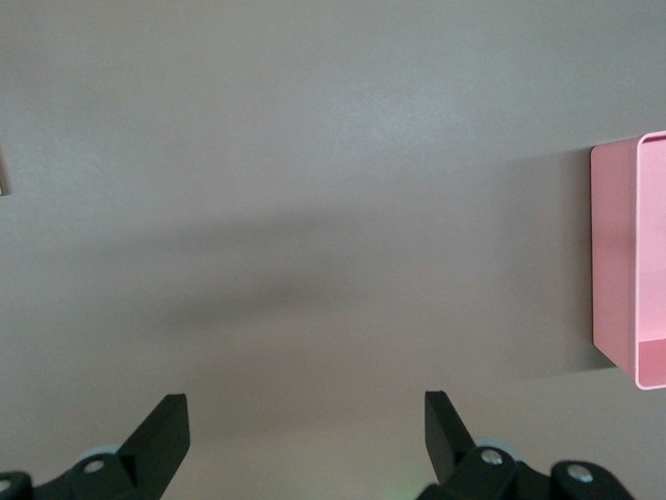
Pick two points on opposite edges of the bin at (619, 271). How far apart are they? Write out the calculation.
Real size: about 30.5 cm
Edge pixels: (628, 140), (628, 374)
Size in the image = 374 - 140 = 234 px
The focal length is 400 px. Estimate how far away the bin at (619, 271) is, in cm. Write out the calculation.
Depth = focal length * real size / size in the image = 400 * 30.5 / 234 = 52.1 cm
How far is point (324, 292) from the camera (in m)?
0.588
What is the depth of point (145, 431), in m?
0.122
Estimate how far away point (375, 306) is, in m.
0.593
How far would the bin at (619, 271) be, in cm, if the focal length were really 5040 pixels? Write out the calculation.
Depth = focal length * real size / size in the image = 5040 * 30.5 / 234 = 656.9 cm
